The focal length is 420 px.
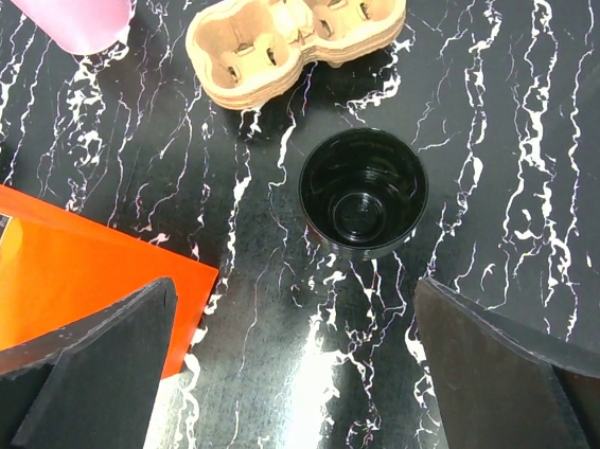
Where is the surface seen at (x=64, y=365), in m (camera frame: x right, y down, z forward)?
(-0.045, 0.027, 0.078)

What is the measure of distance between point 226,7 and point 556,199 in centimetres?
37.6

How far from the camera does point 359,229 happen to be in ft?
1.24

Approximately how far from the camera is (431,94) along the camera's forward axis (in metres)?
0.44

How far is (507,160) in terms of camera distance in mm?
418

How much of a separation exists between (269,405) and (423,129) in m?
0.32

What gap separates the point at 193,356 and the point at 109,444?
0.33 metres

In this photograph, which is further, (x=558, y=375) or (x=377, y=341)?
(x=377, y=341)

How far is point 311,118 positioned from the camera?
45.1cm

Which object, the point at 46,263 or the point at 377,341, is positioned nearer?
the point at 46,263

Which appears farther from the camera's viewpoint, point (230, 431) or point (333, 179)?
point (230, 431)

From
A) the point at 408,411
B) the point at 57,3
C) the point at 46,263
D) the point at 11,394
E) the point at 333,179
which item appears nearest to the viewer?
the point at 11,394

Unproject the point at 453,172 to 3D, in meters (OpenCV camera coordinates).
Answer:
(0.155, -0.053, 0.421)

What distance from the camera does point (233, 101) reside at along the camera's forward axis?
405mm

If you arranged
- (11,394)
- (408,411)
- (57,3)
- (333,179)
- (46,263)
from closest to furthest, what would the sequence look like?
(11,394)
(46,263)
(333,179)
(408,411)
(57,3)

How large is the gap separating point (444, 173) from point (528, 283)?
5.21 inches

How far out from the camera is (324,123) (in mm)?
448

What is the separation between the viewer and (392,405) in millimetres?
382

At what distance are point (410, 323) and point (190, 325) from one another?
212 mm

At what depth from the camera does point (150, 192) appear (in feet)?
1.49

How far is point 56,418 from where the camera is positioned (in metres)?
0.08

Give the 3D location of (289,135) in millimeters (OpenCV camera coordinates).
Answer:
(-11, -96, 450)

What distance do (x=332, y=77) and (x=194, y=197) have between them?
199 millimetres
